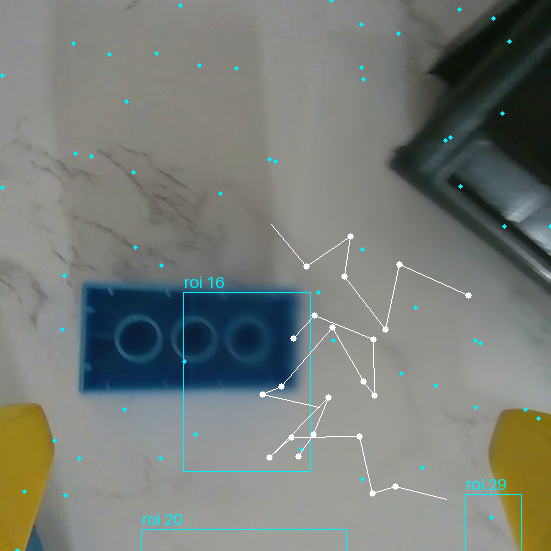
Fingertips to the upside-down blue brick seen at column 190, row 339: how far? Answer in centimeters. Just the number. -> 5.4
